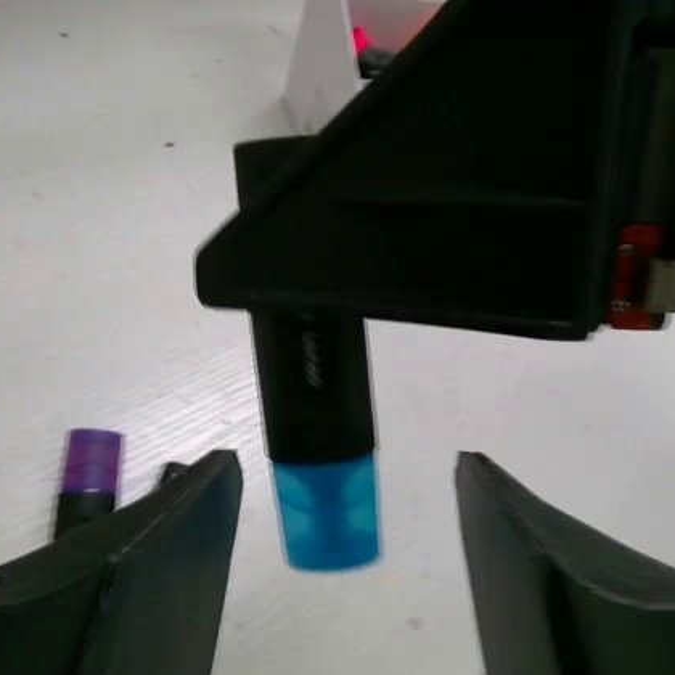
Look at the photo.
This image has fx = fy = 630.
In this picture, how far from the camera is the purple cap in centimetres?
30.0 cm.

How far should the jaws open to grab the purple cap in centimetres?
2.5 cm.

